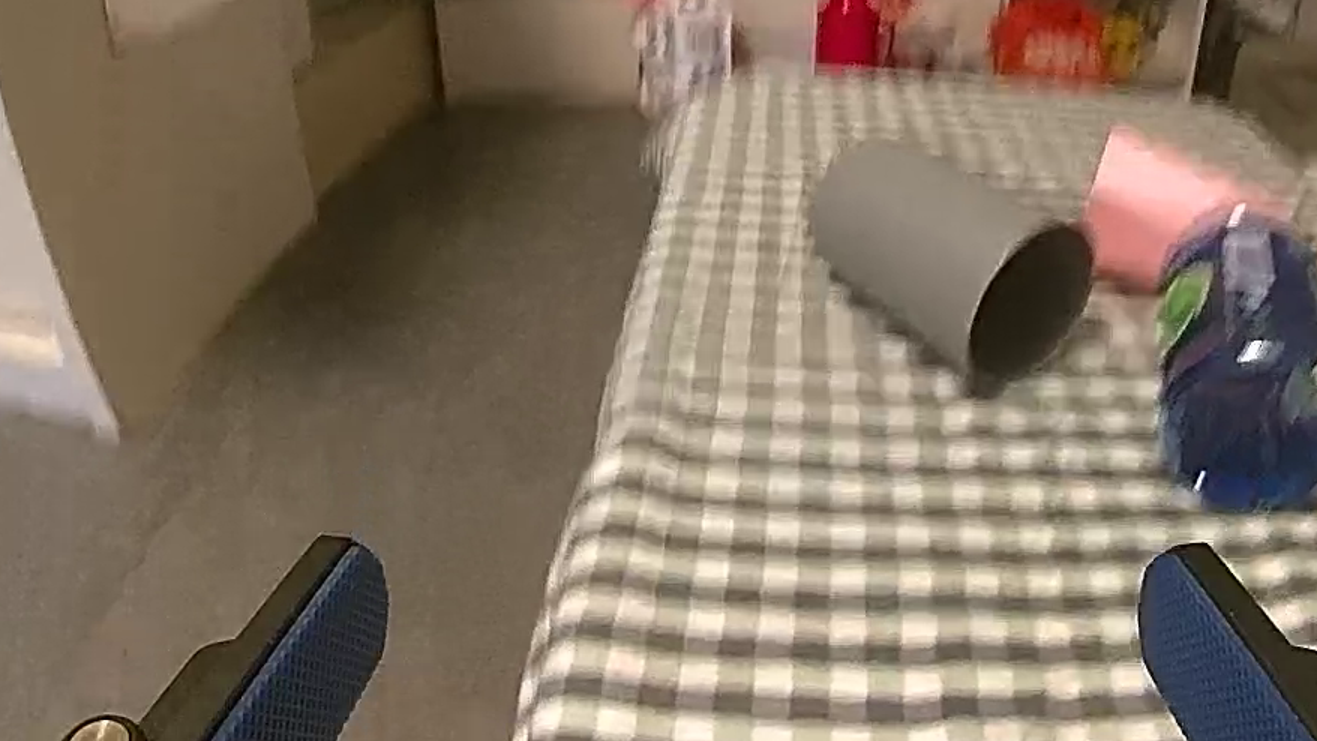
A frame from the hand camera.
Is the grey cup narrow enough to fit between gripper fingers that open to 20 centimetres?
yes

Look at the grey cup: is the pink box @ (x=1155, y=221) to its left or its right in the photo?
right

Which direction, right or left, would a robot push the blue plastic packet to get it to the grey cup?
left

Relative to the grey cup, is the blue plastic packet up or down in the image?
down

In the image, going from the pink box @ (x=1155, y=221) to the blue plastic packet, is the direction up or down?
down

